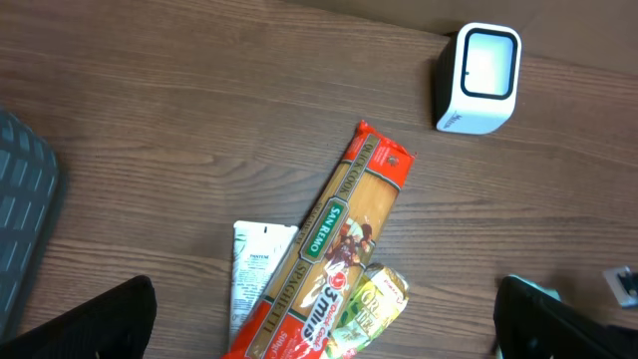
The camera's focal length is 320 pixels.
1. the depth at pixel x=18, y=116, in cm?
It's 38.3 centimetres away.
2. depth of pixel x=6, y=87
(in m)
The depth is 0.391 metres.
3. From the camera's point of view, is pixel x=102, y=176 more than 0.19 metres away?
yes
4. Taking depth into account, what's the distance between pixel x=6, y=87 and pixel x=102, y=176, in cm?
Estimated: 16.5 centimetres.
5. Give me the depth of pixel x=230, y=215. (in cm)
Maybe 38.8 centimetres.
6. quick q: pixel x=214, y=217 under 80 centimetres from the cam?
yes
